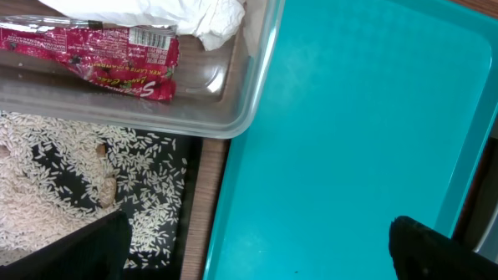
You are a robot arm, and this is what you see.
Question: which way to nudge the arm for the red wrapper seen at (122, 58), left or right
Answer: left

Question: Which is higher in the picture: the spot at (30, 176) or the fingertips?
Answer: the spot at (30, 176)

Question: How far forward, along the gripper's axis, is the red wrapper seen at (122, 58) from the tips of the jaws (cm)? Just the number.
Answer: 15.9

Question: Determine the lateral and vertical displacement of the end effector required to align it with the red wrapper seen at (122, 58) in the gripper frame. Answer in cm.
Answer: left: 11.6, up: 2.7

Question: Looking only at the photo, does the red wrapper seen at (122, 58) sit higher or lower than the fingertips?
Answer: higher

